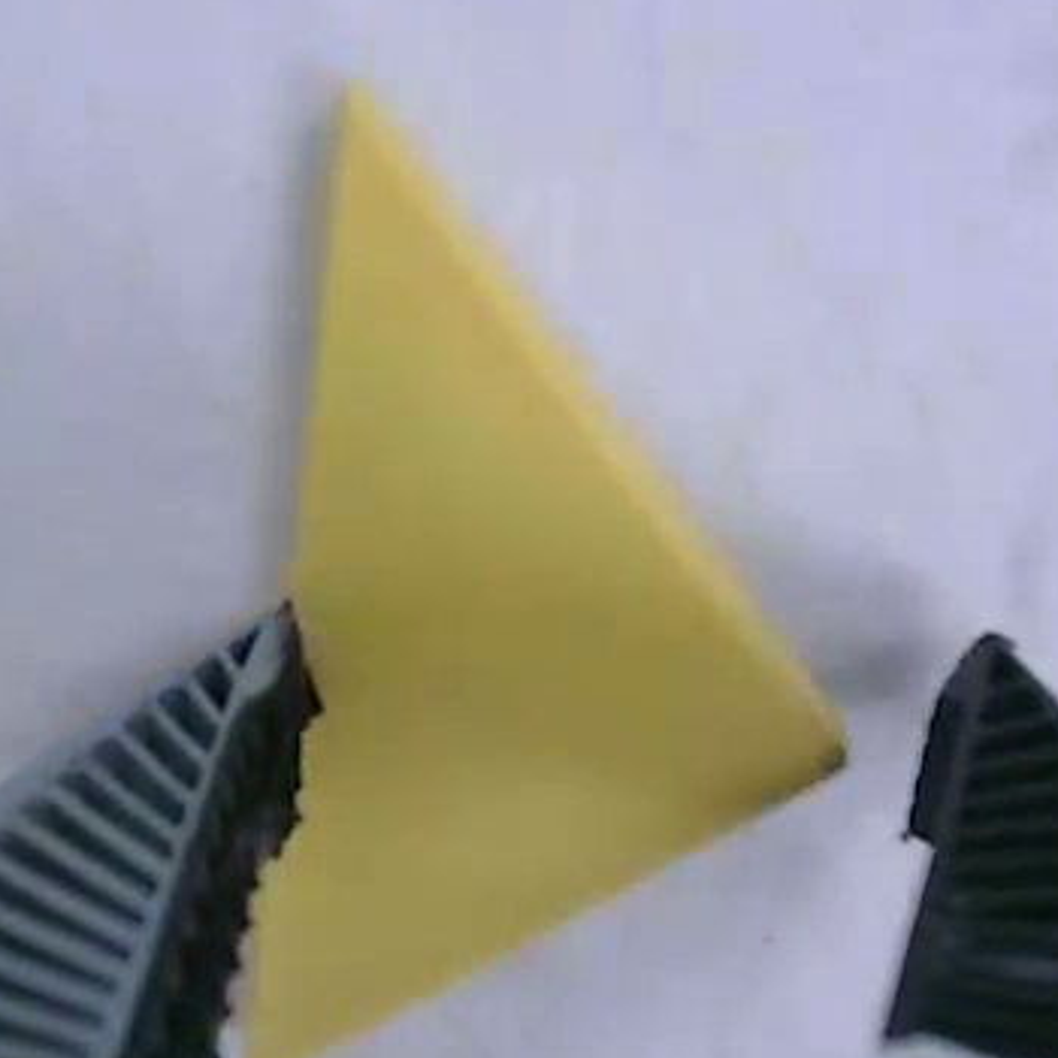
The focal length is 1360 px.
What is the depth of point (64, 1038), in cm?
8.0
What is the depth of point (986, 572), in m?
0.118
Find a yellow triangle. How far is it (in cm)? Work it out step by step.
Position in the image: (560, 696)
Edges: (294, 586), (772, 634)
Size in the image = sqrt((772 - 294)^2 + (634 - 586)^2) = 480 px
True size ≈ 4.2 cm
Depth = focal length * true size / size in the image = 1360 * 4.2 / 480 = 11.9 cm
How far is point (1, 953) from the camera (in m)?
0.084
